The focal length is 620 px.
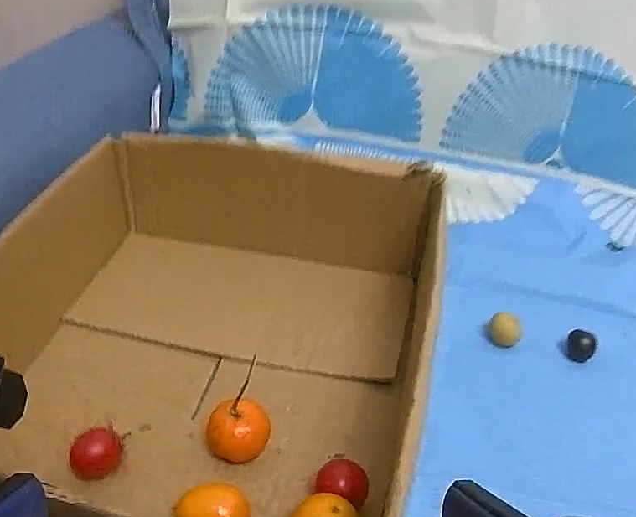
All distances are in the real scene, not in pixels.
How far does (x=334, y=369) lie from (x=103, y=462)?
174mm

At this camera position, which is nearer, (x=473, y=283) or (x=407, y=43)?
(x=473, y=283)

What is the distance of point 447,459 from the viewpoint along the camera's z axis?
0.41 metres

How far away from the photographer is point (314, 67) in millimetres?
729

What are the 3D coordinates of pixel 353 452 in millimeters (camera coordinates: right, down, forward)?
(23, 120, 377)

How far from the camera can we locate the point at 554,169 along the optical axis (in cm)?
71.6

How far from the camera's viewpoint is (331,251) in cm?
53.4

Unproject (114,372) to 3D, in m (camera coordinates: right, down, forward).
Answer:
(-0.145, 0.080, 0.427)

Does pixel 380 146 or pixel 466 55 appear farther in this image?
pixel 380 146

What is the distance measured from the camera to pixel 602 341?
502mm

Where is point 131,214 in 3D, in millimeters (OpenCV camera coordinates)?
(-168, -43, 556)

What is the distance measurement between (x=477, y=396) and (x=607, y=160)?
40.3cm

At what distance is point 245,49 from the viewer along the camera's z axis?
72.1 centimetres

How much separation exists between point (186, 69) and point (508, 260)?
0.45m

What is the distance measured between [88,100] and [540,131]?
51.0 cm

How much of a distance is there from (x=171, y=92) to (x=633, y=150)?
0.57m

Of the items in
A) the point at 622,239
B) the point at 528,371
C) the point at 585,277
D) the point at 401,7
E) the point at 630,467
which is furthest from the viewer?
the point at 401,7

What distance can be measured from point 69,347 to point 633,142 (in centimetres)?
65.1

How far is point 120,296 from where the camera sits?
494 millimetres

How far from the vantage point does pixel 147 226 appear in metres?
0.56

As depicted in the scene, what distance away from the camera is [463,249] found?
0.61 m

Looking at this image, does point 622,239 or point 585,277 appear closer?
point 585,277

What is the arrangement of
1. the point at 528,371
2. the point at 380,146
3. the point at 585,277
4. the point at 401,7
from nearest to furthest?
the point at 528,371 → the point at 585,277 → the point at 401,7 → the point at 380,146
